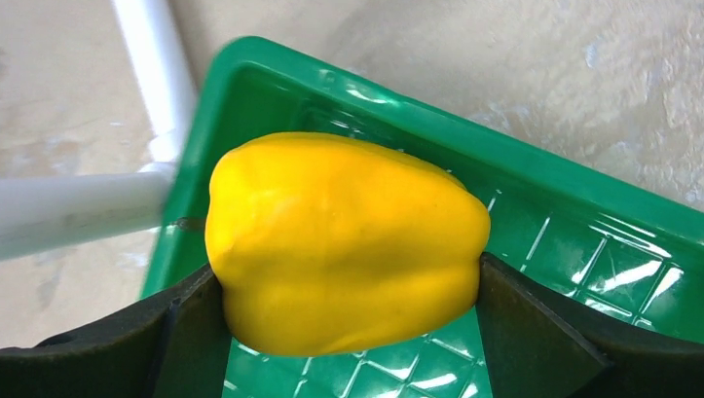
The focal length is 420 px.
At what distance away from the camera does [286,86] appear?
0.164 metres

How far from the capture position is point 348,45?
21.1cm

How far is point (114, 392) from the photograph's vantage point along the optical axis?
0.237 feet

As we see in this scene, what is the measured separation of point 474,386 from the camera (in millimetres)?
209

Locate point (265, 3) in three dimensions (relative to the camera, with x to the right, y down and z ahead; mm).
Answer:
(-45, -103, 221)

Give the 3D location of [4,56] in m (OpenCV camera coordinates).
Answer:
(-0.224, -0.092, 0.275)

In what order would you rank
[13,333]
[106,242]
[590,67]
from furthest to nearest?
[13,333] > [106,242] > [590,67]

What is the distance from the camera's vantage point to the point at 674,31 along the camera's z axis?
17.2 centimetres

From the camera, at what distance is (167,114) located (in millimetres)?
210

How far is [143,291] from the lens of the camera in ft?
0.599

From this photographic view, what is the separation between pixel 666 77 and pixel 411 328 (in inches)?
6.15

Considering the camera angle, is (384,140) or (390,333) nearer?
(390,333)

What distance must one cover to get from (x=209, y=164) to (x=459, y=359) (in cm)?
15.0

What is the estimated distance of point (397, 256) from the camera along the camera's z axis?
0.388ft

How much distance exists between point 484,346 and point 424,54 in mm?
135

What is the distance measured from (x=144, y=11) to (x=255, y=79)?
0.091 metres

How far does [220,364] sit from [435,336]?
12.0cm

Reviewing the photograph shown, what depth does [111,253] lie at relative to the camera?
26.7 centimetres

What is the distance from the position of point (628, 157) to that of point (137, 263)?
272 mm

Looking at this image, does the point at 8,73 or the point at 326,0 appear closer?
the point at 326,0

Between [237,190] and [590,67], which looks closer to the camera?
[237,190]

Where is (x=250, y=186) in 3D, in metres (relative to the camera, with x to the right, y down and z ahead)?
(-0.026, -0.003, 0.111)

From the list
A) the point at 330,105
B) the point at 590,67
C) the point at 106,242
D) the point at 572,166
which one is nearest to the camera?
the point at 572,166
